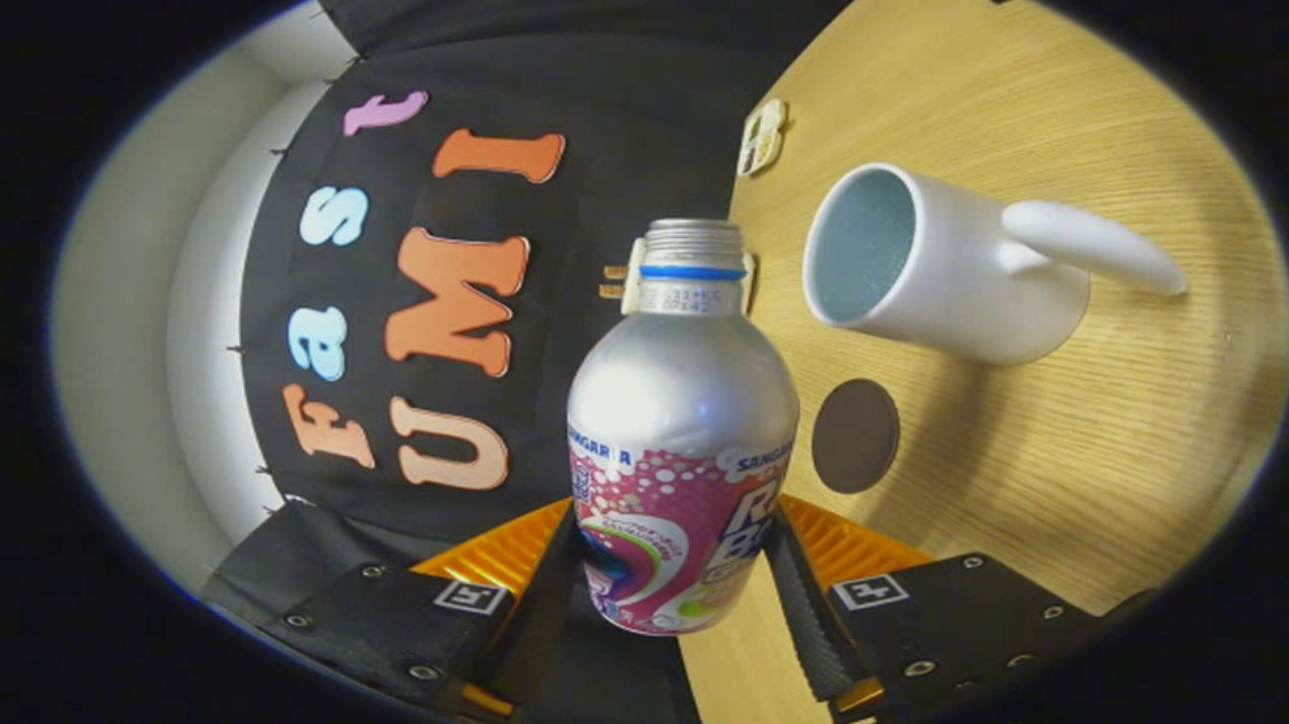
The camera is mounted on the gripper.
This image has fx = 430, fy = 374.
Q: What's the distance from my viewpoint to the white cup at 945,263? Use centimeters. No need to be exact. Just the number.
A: 11
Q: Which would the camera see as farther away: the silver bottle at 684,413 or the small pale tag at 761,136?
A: small pale tag
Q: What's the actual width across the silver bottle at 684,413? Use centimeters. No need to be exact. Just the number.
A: 6
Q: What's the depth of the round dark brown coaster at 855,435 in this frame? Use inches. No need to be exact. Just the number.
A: 10
